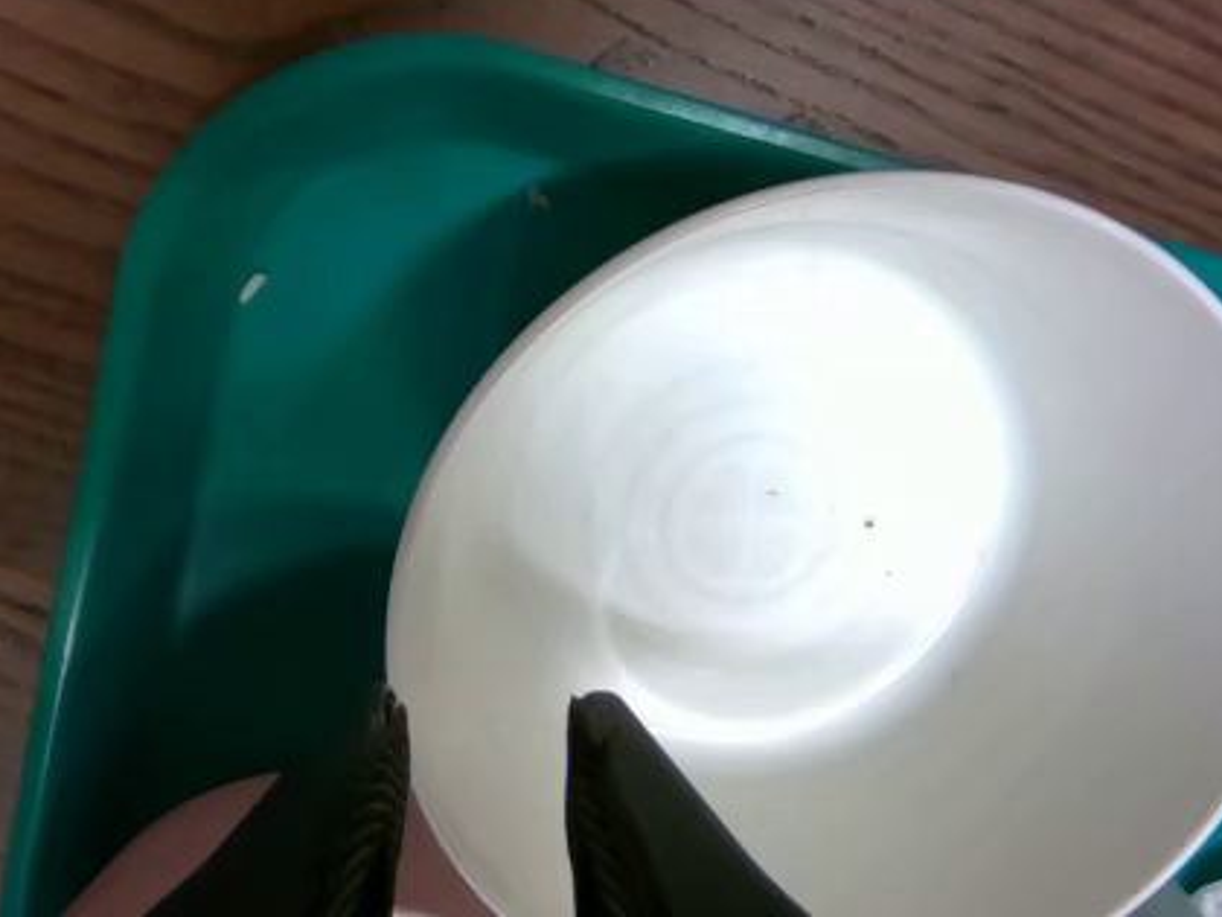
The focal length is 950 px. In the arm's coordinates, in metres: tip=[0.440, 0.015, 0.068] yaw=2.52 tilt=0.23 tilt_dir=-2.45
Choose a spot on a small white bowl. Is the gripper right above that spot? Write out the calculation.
Small white bowl: pixel (865, 496)
Where the gripper would land: (463, 546)
Offset right in the image ≈ 0.069 m
Offset up in the image ≈ 0.001 m
Image right, in the arm's axes = (cos(yaw), sin(yaw)) = (cos(2.52), sin(2.52)) = (-0.813, 0.582)
Image up, in the arm's axes = (-sin(yaw), cos(yaw)) = (-0.582, -0.813)
Move = offset right × image right + offset up × image up = 0.069 × (-0.813, 0.582) + 0.001 × (-0.582, -0.813) = (-0.057, 0.039) m
Goal = tip + move = (0.440, 0.015) + (-0.057, 0.039) = (0.383, 0.054) m
Distance to move = √((-0.057)² + 0.039²) = 0.069 m
Lined up (within 0.02 m)? 0.069 ≥ 0.02, so no
